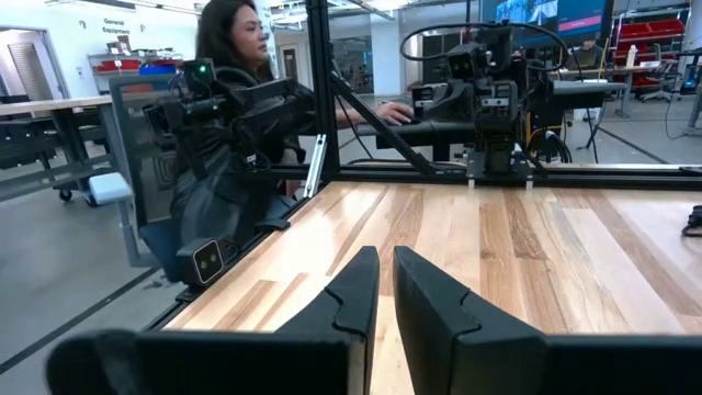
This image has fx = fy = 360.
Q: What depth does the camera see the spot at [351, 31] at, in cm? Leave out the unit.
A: 478
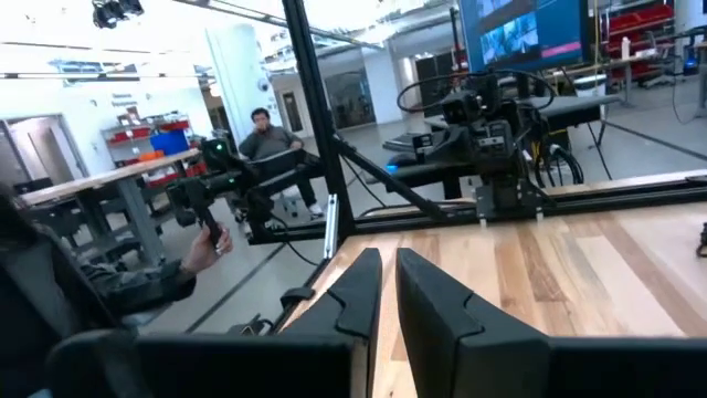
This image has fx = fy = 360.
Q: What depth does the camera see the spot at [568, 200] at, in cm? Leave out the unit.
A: 73
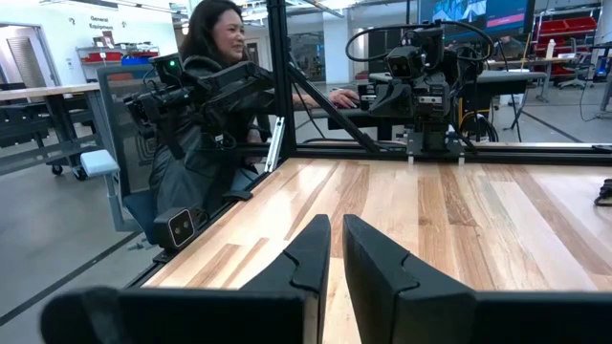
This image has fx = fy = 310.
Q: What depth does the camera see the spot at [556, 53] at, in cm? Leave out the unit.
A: 512
